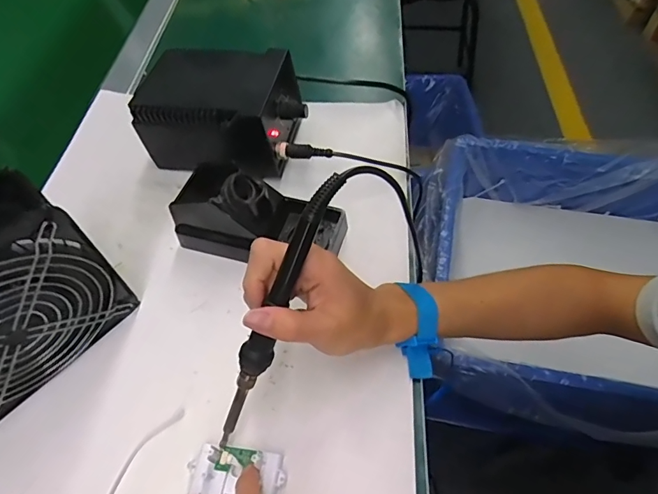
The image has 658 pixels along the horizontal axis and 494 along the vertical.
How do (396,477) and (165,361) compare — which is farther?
(165,361)

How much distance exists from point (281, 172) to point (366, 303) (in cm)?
21.7

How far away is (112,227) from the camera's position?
0.474 meters

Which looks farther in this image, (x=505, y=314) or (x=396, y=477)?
(x=505, y=314)

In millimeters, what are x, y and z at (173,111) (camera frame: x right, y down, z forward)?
(-147, -129, 437)

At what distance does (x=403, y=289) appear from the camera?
1.194 feet

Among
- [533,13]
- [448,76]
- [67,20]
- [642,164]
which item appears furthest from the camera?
[533,13]

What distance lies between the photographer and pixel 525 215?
32.09 inches

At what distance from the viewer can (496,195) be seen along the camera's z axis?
80.7cm

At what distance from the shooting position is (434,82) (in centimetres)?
122.8

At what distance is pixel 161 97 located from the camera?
1.451 ft

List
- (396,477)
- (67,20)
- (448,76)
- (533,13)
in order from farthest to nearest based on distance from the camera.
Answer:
(533,13) > (67,20) > (448,76) > (396,477)

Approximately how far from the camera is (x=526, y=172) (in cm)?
72.8

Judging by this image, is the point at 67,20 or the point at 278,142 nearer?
the point at 278,142

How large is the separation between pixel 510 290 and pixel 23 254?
368 mm

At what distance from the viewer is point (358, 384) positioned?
36.8cm

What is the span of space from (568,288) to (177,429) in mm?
353

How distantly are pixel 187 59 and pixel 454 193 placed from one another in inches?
16.35

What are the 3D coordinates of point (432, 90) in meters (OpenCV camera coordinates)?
(0.297, -0.443, 1.238)

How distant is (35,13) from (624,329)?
1.593 m

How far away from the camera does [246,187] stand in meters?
0.407

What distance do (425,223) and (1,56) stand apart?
1.346 meters

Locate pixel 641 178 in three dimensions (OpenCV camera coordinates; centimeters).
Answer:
(49.4, -10.8, 65.9)
